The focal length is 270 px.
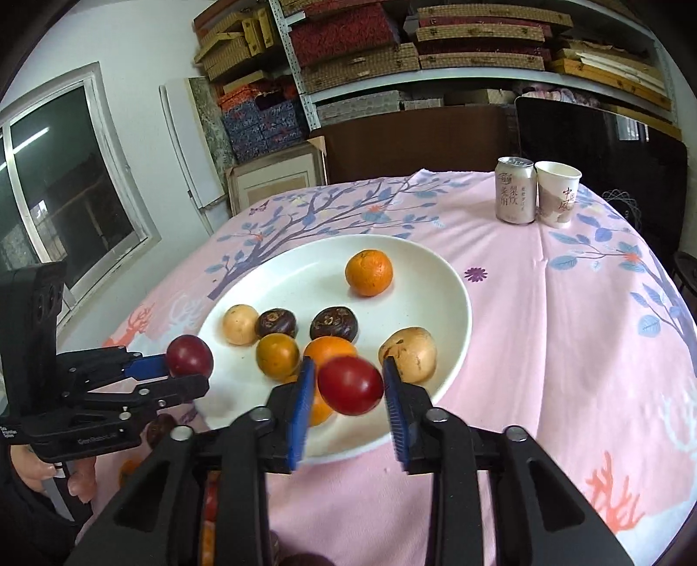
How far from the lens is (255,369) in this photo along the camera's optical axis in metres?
0.232

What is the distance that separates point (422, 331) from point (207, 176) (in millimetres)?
1602

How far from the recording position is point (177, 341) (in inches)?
6.51

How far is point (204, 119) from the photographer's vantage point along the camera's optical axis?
1.149m

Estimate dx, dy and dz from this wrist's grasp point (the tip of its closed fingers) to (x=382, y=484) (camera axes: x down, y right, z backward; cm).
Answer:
(8.2, 1.9, -0.9)

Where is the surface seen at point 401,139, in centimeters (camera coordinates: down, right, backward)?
(-67.2, 22.0, -99.5)

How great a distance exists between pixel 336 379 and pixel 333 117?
131.9 centimetres

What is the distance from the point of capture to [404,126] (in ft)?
3.135

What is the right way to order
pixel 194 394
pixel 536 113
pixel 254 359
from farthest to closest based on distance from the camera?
pixel 536 113, pixel 254 359, pixel 194 394

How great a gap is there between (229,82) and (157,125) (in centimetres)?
54.6

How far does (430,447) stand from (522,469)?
0.028 m

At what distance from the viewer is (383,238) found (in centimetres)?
29.7

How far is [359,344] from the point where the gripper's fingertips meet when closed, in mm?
98

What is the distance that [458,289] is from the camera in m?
0.210

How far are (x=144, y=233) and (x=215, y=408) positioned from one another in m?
1.412

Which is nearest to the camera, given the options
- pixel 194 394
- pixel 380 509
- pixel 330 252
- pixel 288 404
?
pixel 288 404

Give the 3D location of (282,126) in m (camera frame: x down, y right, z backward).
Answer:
(-0.921, -0.369, -1.206)

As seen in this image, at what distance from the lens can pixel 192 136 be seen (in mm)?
1127

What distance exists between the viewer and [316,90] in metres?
0.968

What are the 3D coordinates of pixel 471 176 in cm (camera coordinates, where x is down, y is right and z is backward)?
(-25.2, 25.5, -48.2)

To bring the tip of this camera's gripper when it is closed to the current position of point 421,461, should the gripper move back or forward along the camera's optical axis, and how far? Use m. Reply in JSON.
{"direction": "back", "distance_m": 0.067}

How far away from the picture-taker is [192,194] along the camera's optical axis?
48.95 inches

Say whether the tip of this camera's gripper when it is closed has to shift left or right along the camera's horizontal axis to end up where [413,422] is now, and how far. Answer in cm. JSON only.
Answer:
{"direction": "right", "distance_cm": 1.8}

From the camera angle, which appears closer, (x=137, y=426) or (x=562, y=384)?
(x=137, y=426)

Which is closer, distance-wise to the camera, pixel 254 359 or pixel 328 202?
pixel 254 359

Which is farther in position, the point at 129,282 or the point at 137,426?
the point at 129,282

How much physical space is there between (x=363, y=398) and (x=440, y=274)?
16.5cm
